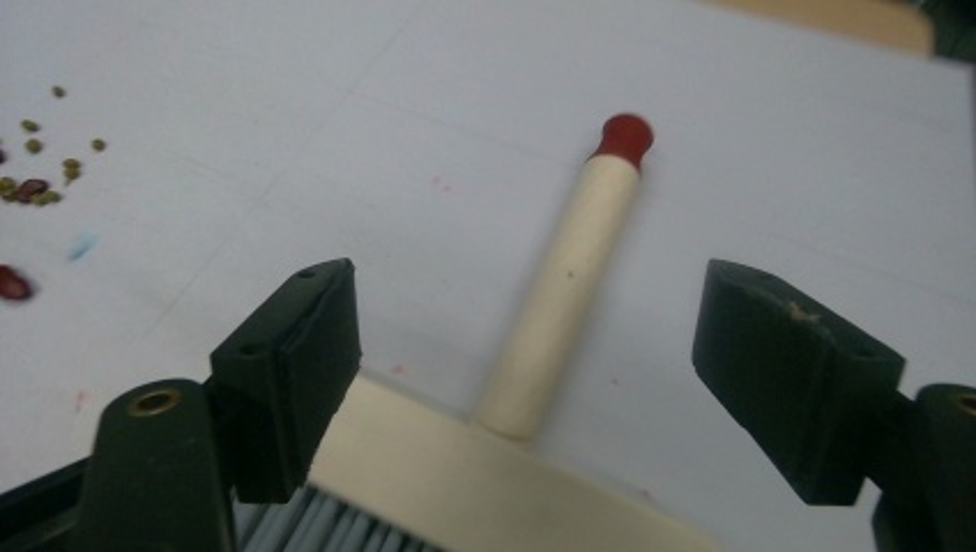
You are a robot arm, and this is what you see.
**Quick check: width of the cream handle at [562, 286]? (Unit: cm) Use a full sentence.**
In reality, the cream handle at [562, 286] is 2cm wide.

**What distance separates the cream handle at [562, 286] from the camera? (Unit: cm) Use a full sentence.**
In camera coordinates, the cream handle at [562, 286] has a depth of 18cm.

